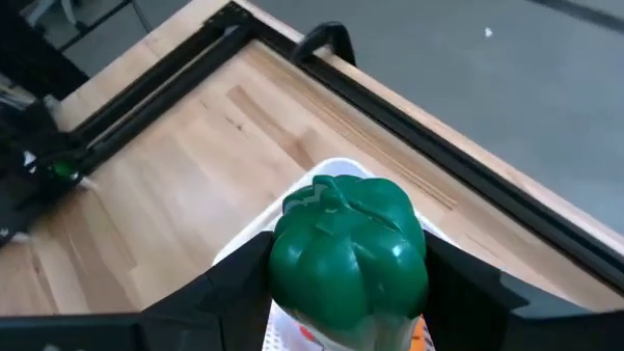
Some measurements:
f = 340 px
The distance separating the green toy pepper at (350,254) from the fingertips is 30 mm.
